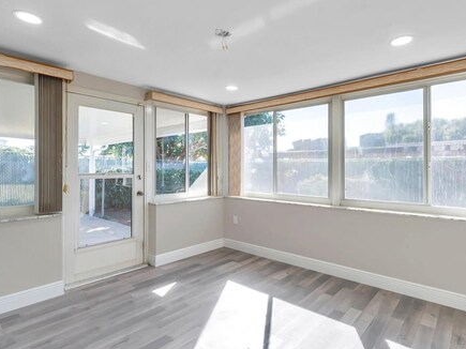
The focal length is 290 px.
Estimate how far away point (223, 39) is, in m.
2.248
